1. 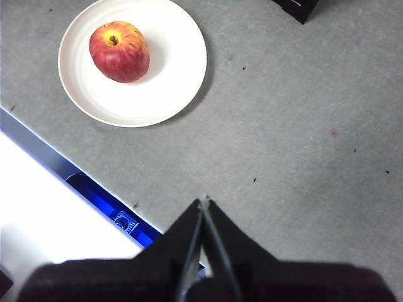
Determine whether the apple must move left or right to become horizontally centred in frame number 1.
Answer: right
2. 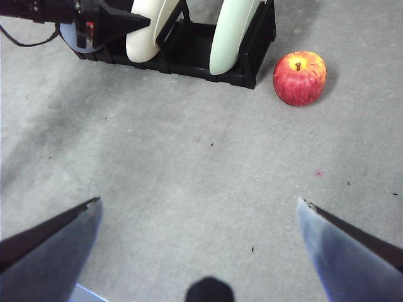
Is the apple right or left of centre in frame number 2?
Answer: right
